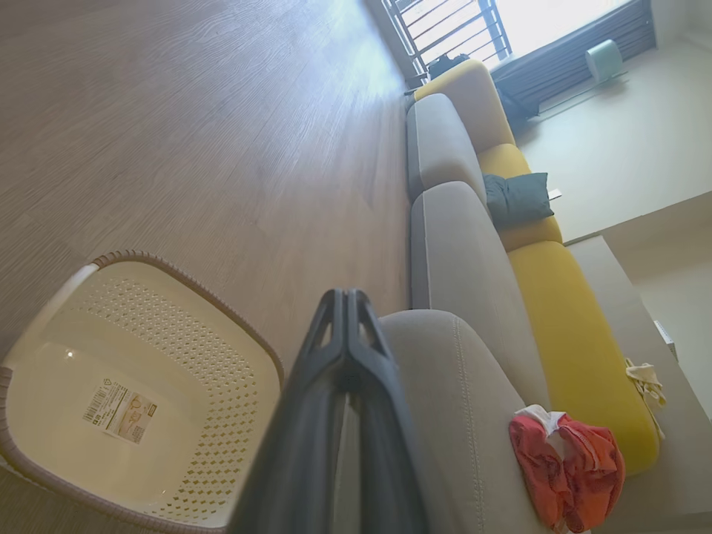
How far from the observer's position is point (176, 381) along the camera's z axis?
0.523 m

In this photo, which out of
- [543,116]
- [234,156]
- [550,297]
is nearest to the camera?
[234,156]

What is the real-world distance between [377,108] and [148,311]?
1.947 metres

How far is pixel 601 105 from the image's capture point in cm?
278.9

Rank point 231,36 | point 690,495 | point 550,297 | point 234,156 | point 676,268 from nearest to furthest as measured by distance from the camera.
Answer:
point 234,156, point 231,36, point 690,495, point 550,297, point 676,268

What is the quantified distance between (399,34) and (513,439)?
3438mm

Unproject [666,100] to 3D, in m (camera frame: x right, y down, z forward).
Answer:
(2.188, -1.175, 2.453)

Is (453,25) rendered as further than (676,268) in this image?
Yes

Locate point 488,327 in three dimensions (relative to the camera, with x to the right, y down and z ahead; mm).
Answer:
(406, 187, 1128)

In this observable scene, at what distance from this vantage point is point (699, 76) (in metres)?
2.425

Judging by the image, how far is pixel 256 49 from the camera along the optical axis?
3.585ft

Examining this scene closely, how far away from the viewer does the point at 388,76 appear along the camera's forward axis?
2.715m

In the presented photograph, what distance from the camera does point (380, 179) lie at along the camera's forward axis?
5.460 feet

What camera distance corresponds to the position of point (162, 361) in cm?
50.9

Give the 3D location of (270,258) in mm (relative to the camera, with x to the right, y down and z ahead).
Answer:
(-193, -19, 814)

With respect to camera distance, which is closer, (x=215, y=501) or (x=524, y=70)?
(x=215, y=501)

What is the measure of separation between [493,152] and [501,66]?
1079 millimetres

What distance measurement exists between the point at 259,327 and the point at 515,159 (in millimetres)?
2403

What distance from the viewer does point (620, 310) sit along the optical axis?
5.642 feet

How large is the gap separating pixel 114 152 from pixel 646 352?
1.987 metres

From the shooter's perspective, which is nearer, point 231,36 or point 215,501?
point 215,501

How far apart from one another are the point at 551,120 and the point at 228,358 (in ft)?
11.089

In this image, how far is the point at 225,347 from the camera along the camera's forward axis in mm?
507
